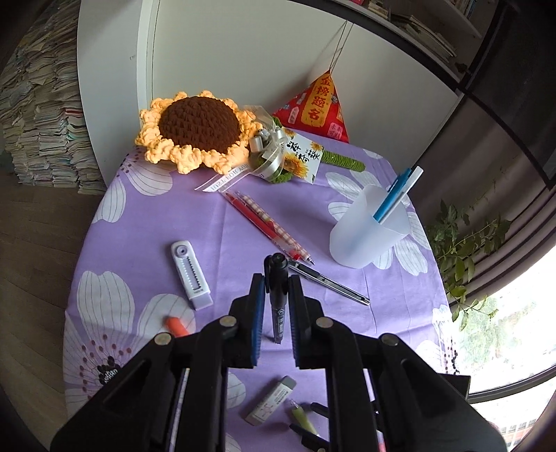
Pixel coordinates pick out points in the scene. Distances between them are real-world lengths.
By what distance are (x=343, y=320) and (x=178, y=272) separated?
19.6cm

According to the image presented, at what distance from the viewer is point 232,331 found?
2.93 inches

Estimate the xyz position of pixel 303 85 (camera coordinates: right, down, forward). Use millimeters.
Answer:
(72, -413, 521)

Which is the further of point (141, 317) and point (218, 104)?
point (218, 104)

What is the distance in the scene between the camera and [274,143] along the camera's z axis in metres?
0.30

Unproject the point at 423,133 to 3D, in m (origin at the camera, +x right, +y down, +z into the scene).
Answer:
(0.580, -0.376, 0.655)

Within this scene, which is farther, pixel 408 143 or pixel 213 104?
pixel 408 143

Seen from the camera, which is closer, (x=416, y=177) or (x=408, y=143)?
(x=416, y=177)

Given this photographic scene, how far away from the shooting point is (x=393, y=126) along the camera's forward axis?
2.105ft

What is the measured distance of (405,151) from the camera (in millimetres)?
738

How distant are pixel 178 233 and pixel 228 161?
120mm

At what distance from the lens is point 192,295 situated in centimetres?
19.0

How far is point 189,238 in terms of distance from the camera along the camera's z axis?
23.7cm

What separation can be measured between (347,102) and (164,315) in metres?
0.71

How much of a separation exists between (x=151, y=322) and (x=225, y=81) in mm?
600

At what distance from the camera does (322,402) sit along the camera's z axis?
16.8 cm

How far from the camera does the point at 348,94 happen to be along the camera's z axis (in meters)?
0.55

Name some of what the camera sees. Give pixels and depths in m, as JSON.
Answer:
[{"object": "white correction-tape case", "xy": [191, 274], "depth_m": 0.202}, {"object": "frosted translucent plastic cup", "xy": [365, 229], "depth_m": 0.219}, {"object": "black marker pen", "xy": [277, 298], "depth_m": 0.121}, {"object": "worktop", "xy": [392, 302], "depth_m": 0.264}, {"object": "metal utility knife", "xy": [330, 282], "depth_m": 0.256}]
